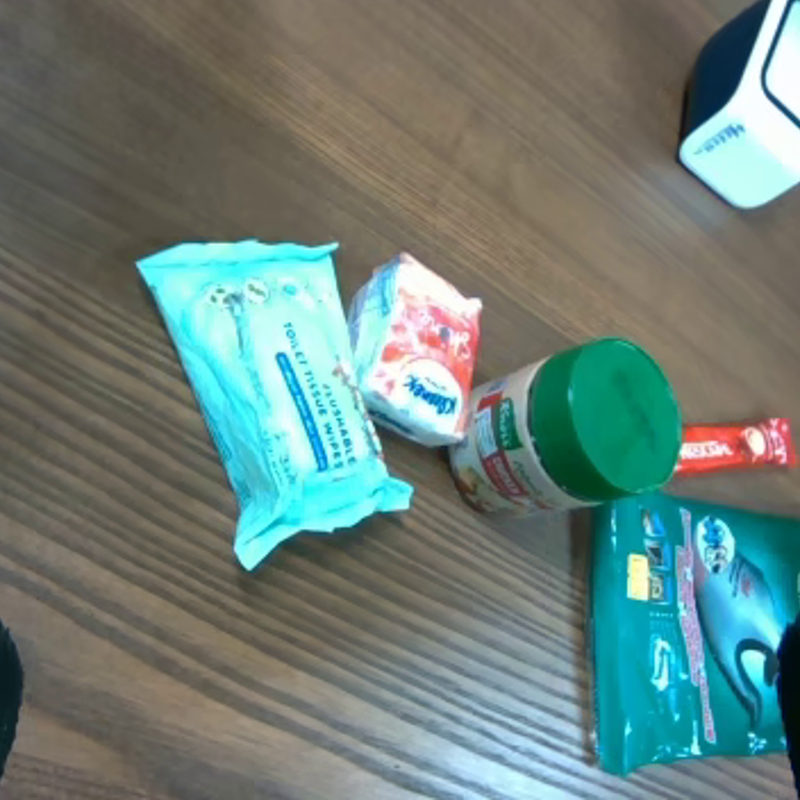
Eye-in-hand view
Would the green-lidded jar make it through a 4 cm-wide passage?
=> no
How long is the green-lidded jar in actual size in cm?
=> 10.1 cm
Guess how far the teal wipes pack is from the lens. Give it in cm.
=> 28.5 cm
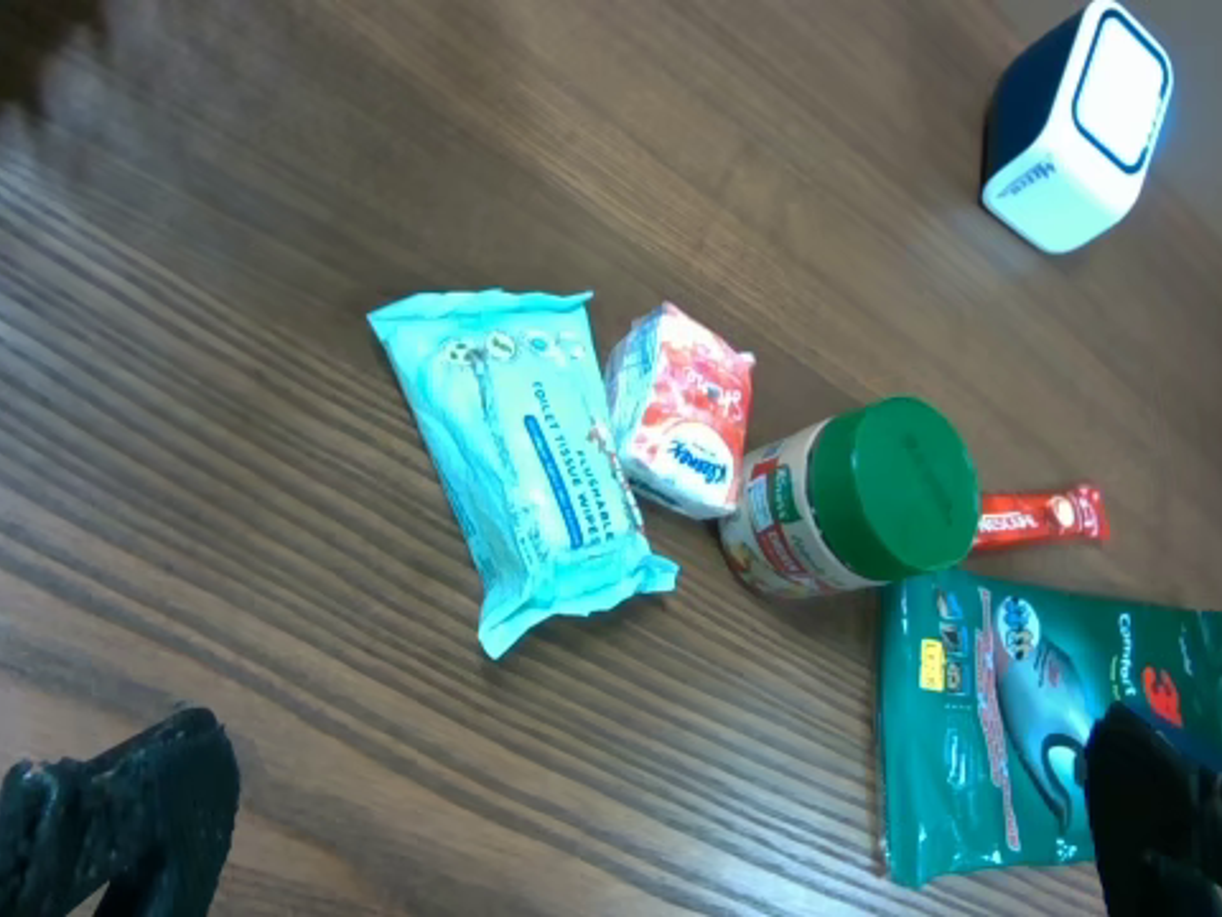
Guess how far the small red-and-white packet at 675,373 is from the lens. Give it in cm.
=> 31.8 cm
